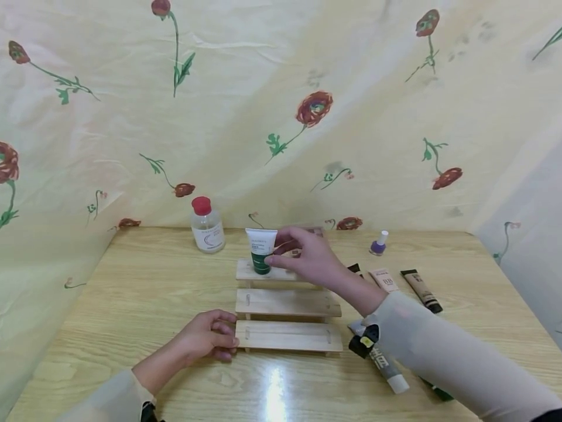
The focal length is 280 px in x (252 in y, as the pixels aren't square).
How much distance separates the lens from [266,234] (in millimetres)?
474

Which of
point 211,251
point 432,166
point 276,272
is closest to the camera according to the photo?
point 276,272

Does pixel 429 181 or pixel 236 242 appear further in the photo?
pixel 236 242

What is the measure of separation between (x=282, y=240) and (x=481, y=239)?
0.585 m

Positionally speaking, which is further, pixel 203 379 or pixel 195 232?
pixel 195 232

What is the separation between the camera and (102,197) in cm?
61.2

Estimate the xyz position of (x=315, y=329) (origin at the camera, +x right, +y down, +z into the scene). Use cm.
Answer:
(6.4, 25.1, 54.3)

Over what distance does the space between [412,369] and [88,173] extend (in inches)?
26.90

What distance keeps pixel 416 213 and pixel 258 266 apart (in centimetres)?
46.5

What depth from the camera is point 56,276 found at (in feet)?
1.735

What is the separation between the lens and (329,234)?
0.775 m

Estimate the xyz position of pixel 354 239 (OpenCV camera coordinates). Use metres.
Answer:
(0.194, 0.086, 0.774)

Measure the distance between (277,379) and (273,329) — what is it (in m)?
0.090

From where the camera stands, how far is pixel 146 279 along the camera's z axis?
0.651 m

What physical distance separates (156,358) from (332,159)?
0.528 metres

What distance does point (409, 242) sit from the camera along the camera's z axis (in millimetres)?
776

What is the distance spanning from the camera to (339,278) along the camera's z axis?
0.420 metres

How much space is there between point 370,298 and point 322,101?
14.82 inches

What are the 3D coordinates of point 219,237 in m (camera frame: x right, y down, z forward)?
(-0.158, 0.076, 0.700)

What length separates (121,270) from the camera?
0.667 meters

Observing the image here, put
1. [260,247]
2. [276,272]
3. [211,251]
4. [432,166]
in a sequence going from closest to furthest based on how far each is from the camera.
[260,247] → [276,272] → [432,166] → [211,251]

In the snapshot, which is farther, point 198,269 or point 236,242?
point 236,242

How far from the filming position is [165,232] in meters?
0.786
